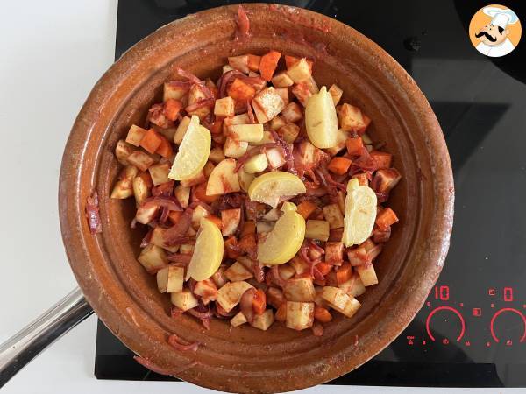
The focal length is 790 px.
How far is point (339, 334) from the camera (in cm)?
69.1
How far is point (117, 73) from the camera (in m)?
0.68
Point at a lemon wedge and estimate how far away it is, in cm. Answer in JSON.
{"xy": [358, 213], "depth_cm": 68.1}
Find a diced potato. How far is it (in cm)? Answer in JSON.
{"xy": [340, 300], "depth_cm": 68.6}
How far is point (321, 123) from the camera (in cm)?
69.8
